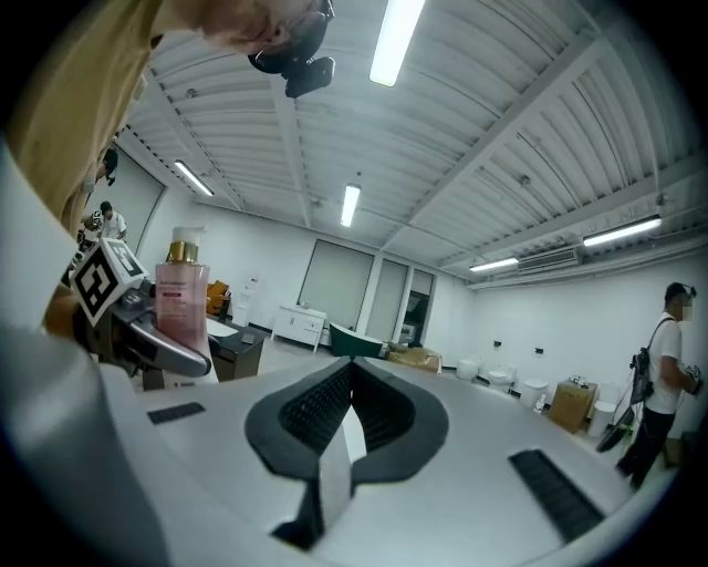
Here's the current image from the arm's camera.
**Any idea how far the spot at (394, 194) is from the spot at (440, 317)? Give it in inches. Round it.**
138

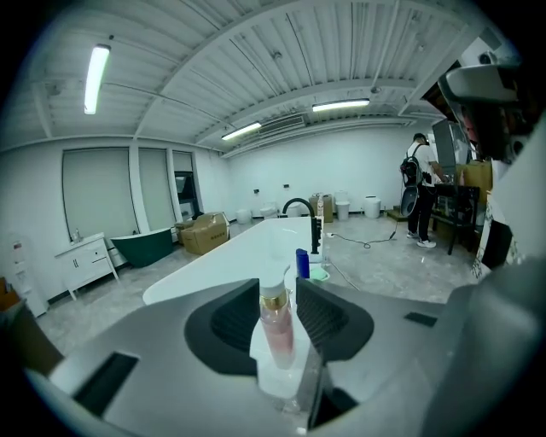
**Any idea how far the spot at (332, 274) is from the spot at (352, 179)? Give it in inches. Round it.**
123

